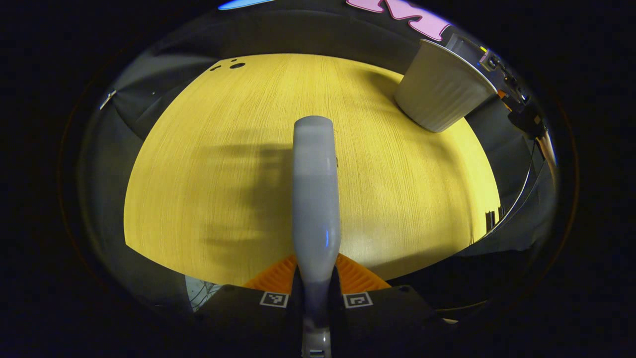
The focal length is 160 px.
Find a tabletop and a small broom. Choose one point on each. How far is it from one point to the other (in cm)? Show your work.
Tabletop: pixel (208, 174), depth ≈ 19.5 cm
Small broom: pixel (315, 199), depth ≈ 10.8 cm
Offset in the image plane ≈ 16.1 cm
Depth offset = 19.5 − 10.8 = 8.7 cm
Total distance = √(offset in the image plane² + depth offset²) = √(16.1² + 8.7²) = 18.3 cm
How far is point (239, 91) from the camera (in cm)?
26.9
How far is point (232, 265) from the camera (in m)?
0.155
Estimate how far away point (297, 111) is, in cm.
25.8
